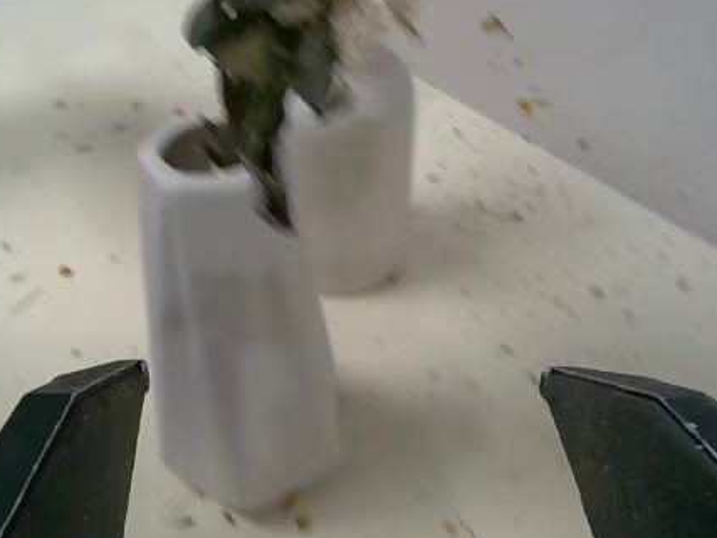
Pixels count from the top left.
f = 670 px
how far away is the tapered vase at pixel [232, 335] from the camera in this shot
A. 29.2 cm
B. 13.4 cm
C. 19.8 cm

C.

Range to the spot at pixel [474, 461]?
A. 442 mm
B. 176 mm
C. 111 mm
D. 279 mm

D.

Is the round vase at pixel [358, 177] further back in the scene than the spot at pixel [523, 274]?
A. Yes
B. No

B.

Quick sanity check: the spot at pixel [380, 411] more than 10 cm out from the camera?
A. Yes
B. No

A.

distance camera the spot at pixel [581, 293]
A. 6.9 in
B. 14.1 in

B.

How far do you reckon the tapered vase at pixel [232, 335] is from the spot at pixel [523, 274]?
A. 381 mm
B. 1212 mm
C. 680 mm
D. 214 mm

D.

